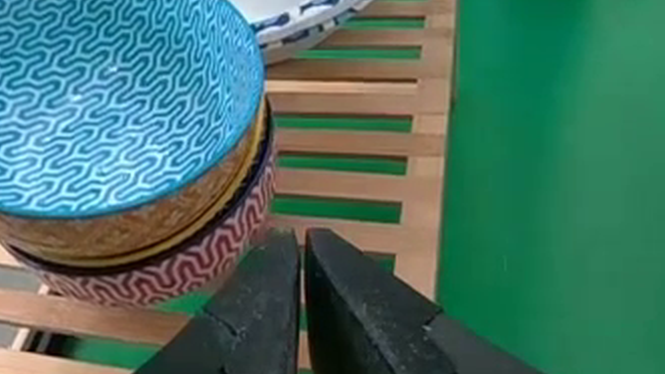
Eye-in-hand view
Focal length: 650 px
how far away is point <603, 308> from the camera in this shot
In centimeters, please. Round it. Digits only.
44
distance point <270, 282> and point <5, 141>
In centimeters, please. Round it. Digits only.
18
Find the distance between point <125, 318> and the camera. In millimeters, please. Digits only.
266
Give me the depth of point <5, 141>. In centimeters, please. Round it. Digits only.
23
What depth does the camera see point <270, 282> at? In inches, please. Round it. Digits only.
3
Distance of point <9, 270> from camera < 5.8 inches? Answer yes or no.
No.
